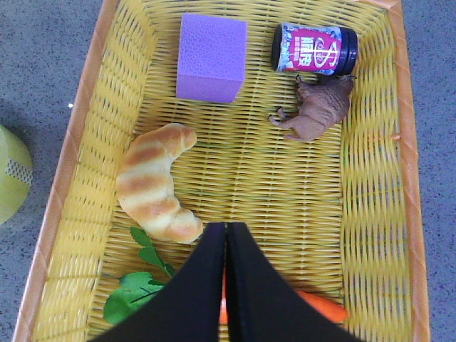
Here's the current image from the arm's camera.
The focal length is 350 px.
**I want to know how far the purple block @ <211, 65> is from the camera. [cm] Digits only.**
31.3

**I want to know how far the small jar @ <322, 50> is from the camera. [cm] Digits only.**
34.9

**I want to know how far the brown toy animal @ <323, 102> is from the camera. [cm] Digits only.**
34.6

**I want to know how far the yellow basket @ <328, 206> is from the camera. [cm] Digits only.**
34.6

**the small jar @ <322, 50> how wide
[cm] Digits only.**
4.4

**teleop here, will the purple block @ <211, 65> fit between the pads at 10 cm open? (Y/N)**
Y.

